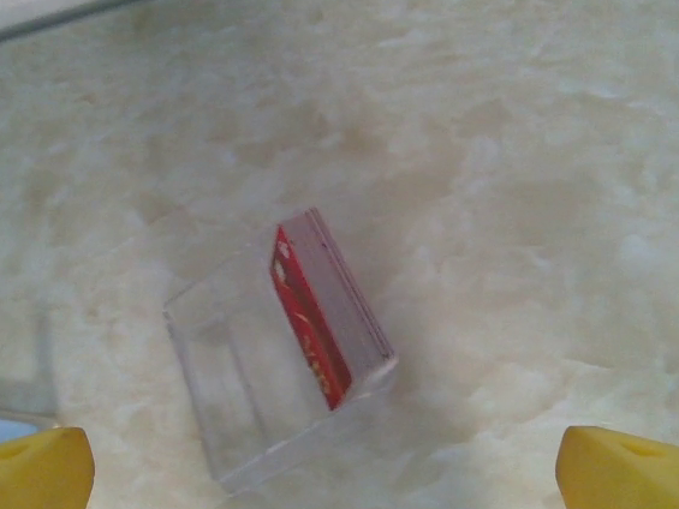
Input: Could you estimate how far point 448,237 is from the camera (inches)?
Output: 11.4
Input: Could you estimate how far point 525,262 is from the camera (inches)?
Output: 10.7
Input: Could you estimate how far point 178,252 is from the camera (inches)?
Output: 13.1
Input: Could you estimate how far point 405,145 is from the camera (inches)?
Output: 12.7
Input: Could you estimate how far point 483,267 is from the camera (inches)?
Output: 10.9
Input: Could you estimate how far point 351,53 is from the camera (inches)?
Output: 14.6
